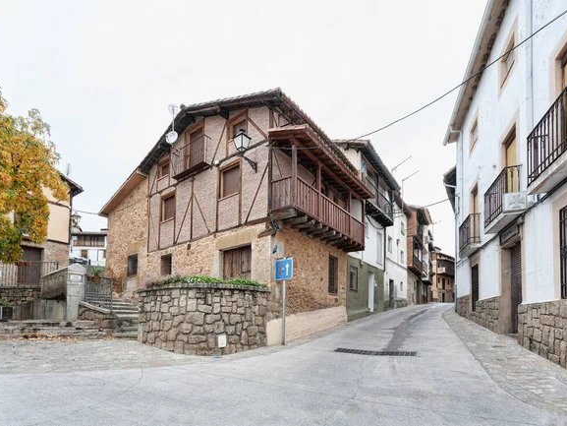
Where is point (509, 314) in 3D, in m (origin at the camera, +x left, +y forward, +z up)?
(-5.54, 11.22, -2.48)

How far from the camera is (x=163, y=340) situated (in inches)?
421

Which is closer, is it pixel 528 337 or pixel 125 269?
pixel 528 337

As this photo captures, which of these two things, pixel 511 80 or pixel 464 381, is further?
pixel 511 80

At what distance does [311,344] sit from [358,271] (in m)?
7.98

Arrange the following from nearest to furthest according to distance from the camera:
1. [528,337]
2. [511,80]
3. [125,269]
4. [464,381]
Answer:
[464,381], [528,337], [511,80], [125,269]

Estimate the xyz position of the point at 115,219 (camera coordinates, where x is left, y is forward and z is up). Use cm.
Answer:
(814, 2218, -33)

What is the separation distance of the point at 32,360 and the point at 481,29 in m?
13.2

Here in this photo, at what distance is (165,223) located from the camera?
17839 mm

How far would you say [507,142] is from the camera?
37.5ft

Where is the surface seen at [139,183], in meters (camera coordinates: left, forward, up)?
(6.51, 20.62, 1.33)

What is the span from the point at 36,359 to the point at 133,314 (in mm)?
6016

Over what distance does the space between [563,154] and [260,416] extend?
559 centimetres

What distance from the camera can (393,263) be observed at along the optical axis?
26335 millimetres

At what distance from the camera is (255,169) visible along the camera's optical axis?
13.7m

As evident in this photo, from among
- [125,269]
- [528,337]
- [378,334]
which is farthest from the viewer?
[125,269]

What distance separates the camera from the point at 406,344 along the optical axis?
35.9 ft

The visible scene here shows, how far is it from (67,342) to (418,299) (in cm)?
3132

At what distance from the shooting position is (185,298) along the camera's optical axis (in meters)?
10.5

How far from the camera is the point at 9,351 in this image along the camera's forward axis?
9.75 metres

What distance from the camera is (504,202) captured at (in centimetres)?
938

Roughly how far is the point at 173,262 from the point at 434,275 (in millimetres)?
47767

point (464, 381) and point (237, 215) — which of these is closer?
point (464, 381)
